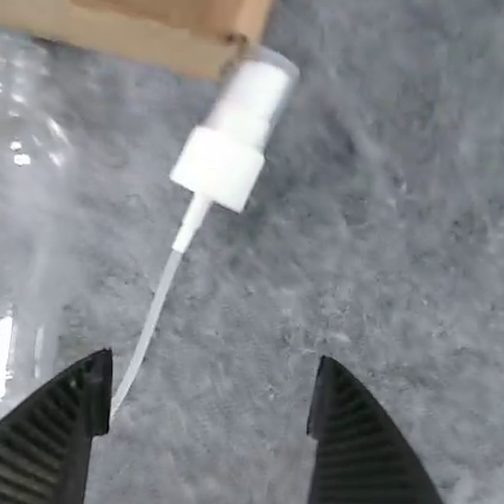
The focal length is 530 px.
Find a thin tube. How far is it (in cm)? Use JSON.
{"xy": [173, 260], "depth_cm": 16.7}
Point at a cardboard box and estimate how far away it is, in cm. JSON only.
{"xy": [194, 38], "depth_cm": 11.3}
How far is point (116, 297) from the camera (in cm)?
17.0
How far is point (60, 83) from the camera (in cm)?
16.1
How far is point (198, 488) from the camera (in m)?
0.186
